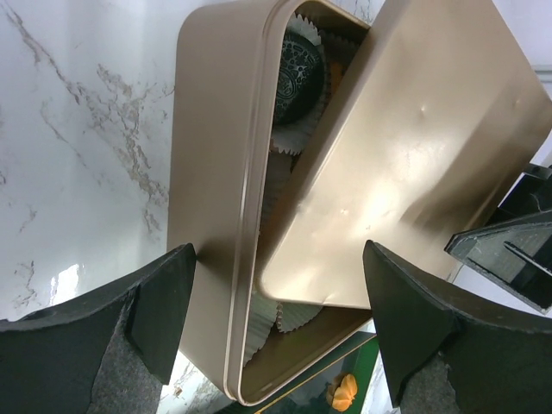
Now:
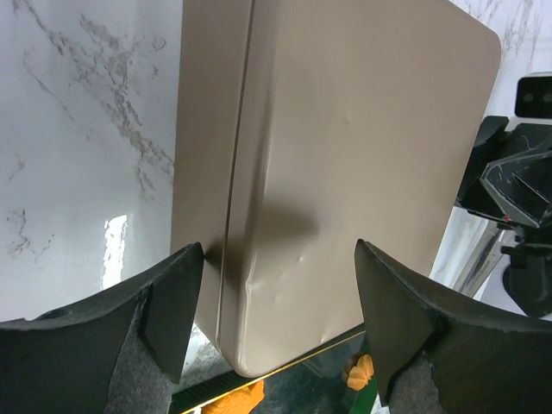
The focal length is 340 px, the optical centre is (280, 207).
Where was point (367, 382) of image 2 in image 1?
[351, 402]
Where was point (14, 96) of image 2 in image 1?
[30, 146]
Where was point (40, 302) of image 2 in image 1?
hidden
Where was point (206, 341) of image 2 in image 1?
[204, 379]
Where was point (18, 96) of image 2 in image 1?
[34, 146]
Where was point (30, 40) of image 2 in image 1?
[49, 91]
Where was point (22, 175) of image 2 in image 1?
[33, 225]
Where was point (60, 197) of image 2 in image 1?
[70, 245]
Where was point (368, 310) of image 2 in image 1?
on the gripper
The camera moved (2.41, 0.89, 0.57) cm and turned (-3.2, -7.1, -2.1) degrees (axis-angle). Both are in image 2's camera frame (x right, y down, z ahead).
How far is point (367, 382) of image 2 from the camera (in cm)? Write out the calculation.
Match in image 1: (351, 402)
Lens distortion: small
With the camera's turn undone = (351, 402) rotated by (3.2, 7.1, 2.1) degrees = (386, 387)
Disparity in x = 386 - 367 = 19 px
Pixels from centre = 386 - 280 = 106 px
Depth = (focal length * move right - pixels from centre * move ahead) / disparity = (340 * 2.41 - 106 * 0.57) / 19 = (819.4 - 60.42) / 19 = 758.98 / 19 = 39.9 cm
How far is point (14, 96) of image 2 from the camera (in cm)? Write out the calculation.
Match in image 1: (30, 146)
Lens distortion: small
With the camera's turn undone = (30, 146) rotated by (3.2, 7.1, 2.1) degrees = (90, 124)
Disparity in x = 90 - 14 = 76 px
Pixels from centre = 90 - 280 = -190 px
Depth = (focal length * move right - pixels from centre * move ahead) / disparity = (340 * 2.41 - (-190) * 0.57) / 76 = (819.4 - (-108.3)) / 76 = 927.7 / 76 = 12.2 cm
